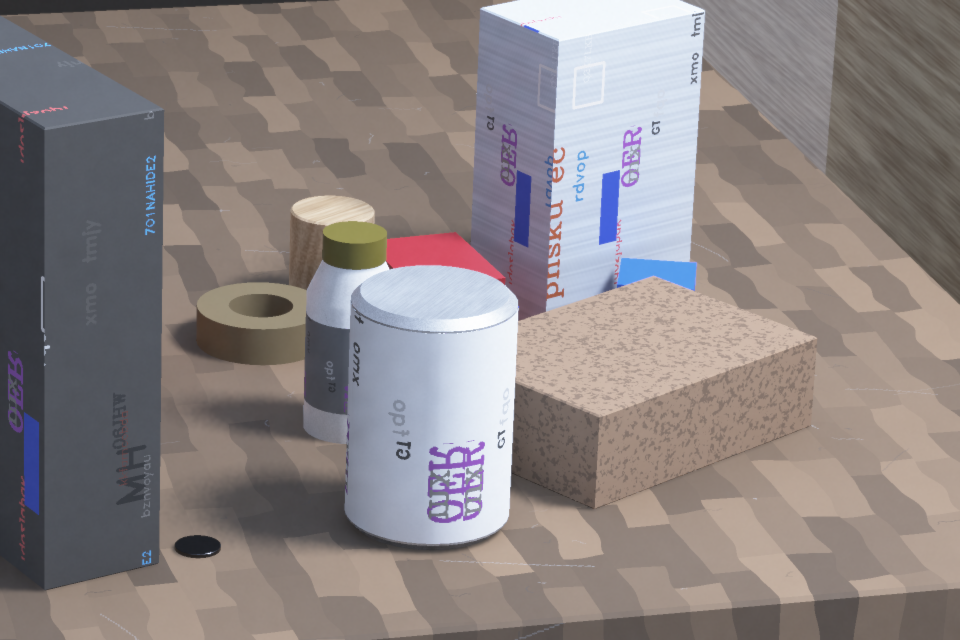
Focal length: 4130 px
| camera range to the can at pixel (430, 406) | 1.80 metres. |
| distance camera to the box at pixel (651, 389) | 1.89 metres. |
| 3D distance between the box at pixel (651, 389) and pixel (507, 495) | 0.09 metres. |
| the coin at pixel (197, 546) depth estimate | 1.82 metres. |
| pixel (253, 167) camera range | 2.29 metres. |
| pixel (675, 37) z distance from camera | 2.05 metres. |
